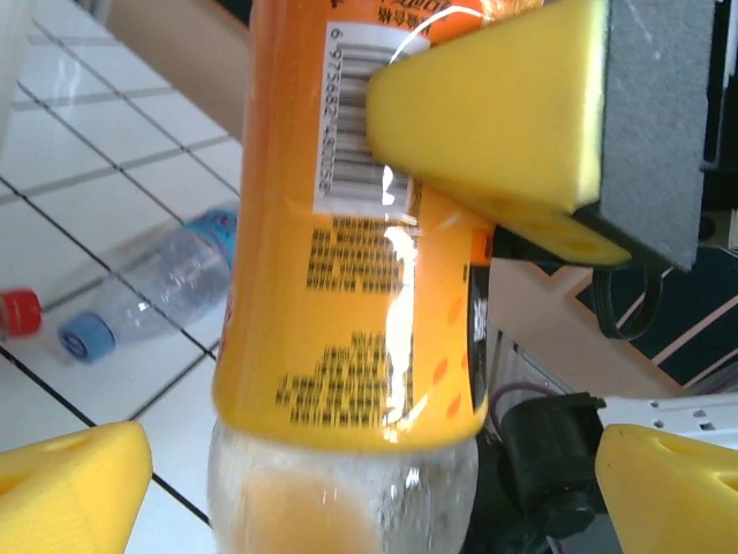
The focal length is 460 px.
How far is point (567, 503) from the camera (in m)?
0.311
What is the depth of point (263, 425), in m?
0.079
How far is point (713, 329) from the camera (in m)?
0.576
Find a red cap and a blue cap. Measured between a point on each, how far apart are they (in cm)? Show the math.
Red cap: pixel (19, 305), depth: about 26.8 cm
Blue cap: pixel (85, 335), depth: about 27.8 cm
Offset in the image plane: about 3.8 cm
Depth offset = 27.8 - 26.8 = 1.0 cm
Straight-line distance = sqrt(offset in the image plane^2 + depth offset^2) = sqrt(3.8^2 + 1.0^2) = 3.9 cm
